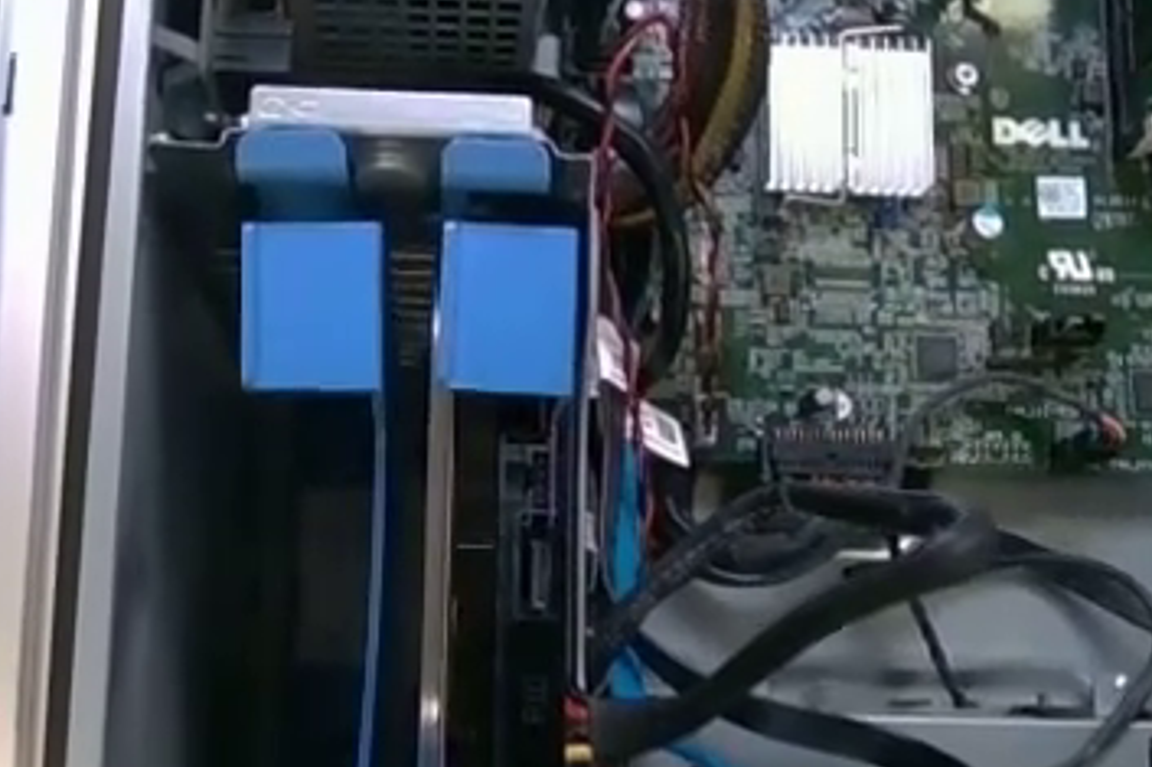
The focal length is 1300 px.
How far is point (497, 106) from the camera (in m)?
0.201
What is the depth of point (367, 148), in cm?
20.2
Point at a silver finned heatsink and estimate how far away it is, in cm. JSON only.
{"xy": [853, 96], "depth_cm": 34.2}
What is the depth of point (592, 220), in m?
0.203
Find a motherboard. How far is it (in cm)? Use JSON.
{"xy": [1143, 239], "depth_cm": 34.5}
